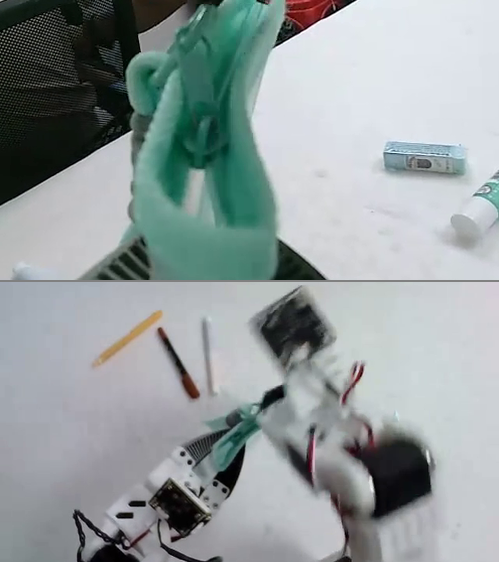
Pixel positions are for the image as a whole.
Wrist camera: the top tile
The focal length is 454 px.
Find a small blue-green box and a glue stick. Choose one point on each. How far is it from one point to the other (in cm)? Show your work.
Small blue-green box: at (423, 155), depth ≈ 33.6 cm
Glue stick: at (493, 200), depth ≈ 29.1 cm
Difference in the image plane ≈ 3.6 cm
Depth difference = 33.6 − 29.1 = 4.5 cm
Total distance = √(difference in the image plane² + depth difference²) = √(3.6² + 4.5²) = 5.8 cm
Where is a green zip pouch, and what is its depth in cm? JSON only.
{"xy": [210, 193], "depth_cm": 10.7}
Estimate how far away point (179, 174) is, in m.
0.106
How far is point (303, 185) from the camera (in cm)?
36.7
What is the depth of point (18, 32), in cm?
57.8
